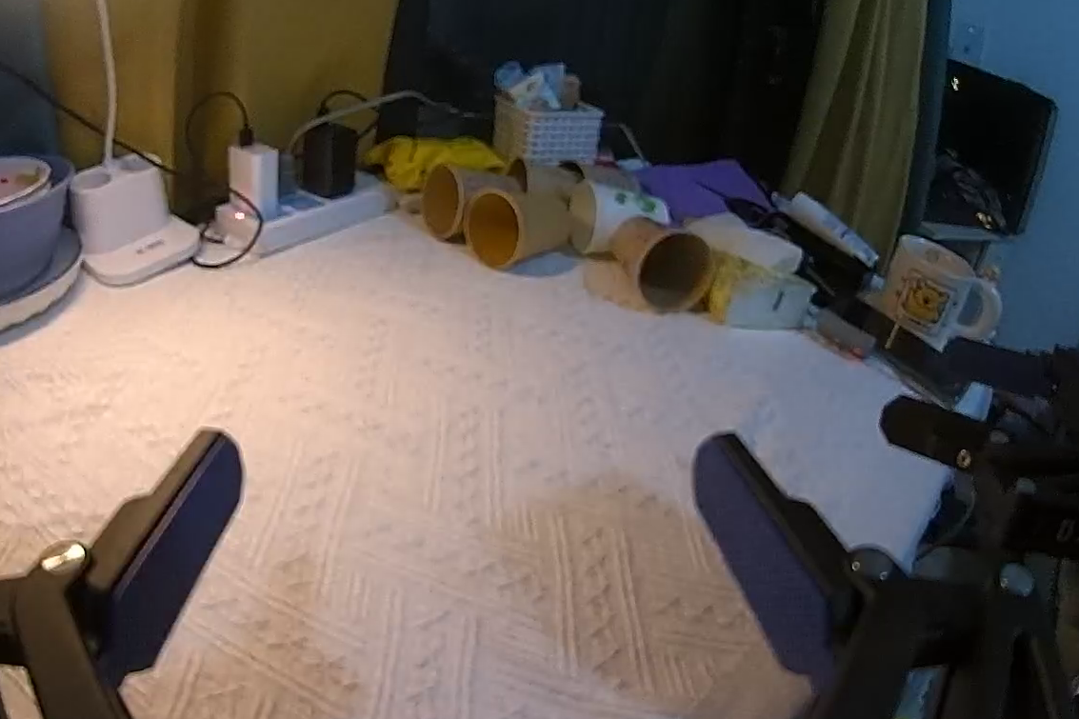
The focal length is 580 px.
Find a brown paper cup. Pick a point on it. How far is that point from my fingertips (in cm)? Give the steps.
Where the fingertips would meet: pixel (460, 434), depth ~ 13.1 cm
Brown paper cup: pixel (687, 272), depth ~ 48.0 cm
Ahead = object depth - fingertip depth = 48.0 - 13.1 = 34.9 cm
Right of the fingertips ~ 19.6 cm
Down from the fingertips ~ -4.3 cm
Straight-line distance = sqrt(ahead**2 + right**2 + down**2) = sqrt(34.9**2 + 19.6**2 + (-4.3)**2) = 40.3 cm
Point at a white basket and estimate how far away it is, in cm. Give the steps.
Position in the image: (533, 135)
Edges: (494, 128), (599, 136)
Span in the image = sqrt((599 - 494)**2 + (136 - 128)**2) = 105 px
Actual span ~ 12.0 cm
Distance from the camera = focal length * actual span / span in the image = 580 * 12.0 / 105 = 66.3 cm
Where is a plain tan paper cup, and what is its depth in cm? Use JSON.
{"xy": [449, 190], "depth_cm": 55.6}
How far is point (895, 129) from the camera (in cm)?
93.1
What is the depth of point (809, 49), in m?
0.966
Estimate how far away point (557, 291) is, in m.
0.488
